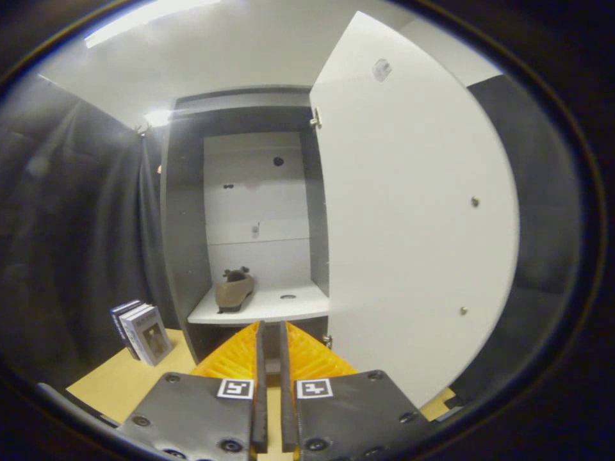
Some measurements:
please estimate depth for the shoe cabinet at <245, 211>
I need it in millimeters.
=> 691 mm
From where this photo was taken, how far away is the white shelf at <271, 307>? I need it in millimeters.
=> 479 mm
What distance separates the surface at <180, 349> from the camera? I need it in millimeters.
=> 609 mm
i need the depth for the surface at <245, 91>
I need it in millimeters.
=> 415 mm
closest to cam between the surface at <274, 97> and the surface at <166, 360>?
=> the surface at <274, 97>
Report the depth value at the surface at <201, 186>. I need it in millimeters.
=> 632 mm
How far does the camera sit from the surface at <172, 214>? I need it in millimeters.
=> 393 mm
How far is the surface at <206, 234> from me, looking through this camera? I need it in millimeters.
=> 659 mm
